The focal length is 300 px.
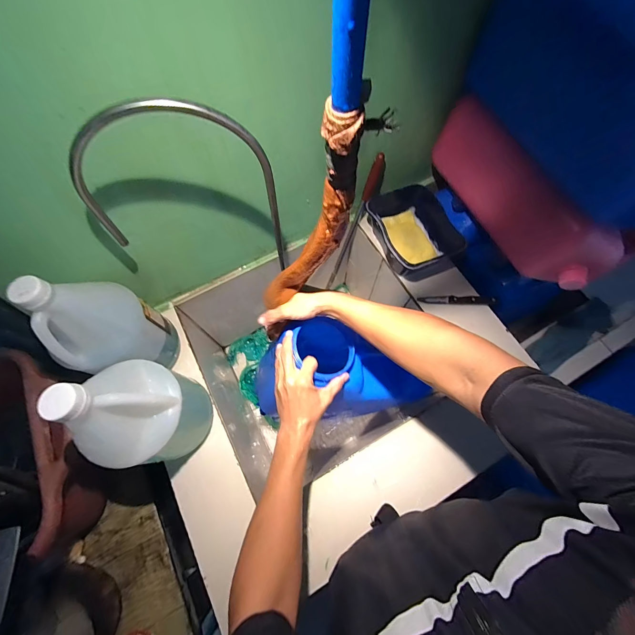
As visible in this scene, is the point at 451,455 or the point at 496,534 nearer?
the point at 496,534

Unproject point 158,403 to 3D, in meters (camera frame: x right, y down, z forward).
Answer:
(-0.211, 0.114, 0.401)

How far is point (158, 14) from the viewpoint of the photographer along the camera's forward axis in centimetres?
31.6

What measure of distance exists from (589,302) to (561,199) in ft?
1.785

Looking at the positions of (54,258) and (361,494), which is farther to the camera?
(361,494)

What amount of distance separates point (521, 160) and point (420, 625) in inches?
26.37

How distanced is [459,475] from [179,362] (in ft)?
1.939

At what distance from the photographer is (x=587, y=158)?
444 millimetres

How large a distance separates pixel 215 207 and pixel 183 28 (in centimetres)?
25.1

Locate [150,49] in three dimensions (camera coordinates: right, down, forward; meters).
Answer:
(-0.181, -0.290, 0.326)

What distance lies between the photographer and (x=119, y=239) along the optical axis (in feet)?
1.477

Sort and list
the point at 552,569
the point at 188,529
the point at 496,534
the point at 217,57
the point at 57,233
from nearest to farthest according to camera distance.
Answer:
the point at 552,569 < the point at 496,534 < the point at 217,57 < the point at 57,233 < the point at 188,529

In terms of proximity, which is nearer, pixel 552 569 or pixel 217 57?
pixel 552 569

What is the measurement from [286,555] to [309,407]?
18.0cm

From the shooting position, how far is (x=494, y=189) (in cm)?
62.6

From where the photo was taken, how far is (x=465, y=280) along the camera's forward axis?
2.349 feet

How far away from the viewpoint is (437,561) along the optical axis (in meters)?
0.279

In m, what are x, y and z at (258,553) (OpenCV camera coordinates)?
(-0.070, 0.279, 0.356)

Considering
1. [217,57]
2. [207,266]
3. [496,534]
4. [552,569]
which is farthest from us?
[207,266]

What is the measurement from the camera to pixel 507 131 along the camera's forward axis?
1.767 ft

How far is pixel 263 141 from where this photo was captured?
1.568ft

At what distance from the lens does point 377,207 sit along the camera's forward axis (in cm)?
75.9

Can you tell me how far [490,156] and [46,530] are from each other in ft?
3.175
